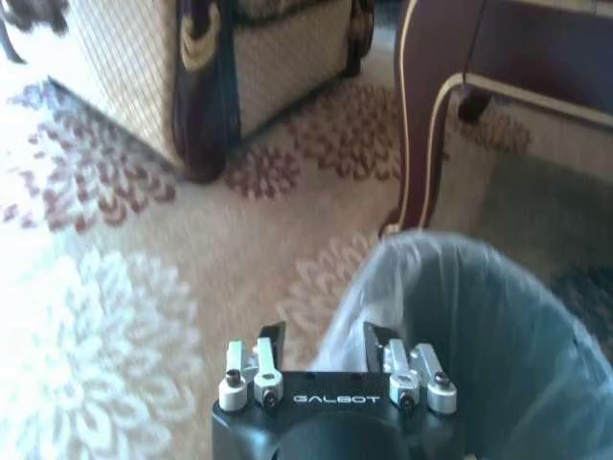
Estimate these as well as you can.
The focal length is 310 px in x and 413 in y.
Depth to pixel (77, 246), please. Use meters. around 0.689 m
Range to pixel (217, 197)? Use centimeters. around 83.6 cm
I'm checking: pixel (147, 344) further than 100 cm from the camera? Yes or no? no
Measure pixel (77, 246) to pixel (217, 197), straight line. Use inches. around 12.7 in
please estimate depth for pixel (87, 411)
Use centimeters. around 48.3 cm
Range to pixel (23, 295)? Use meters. around 0.602 m
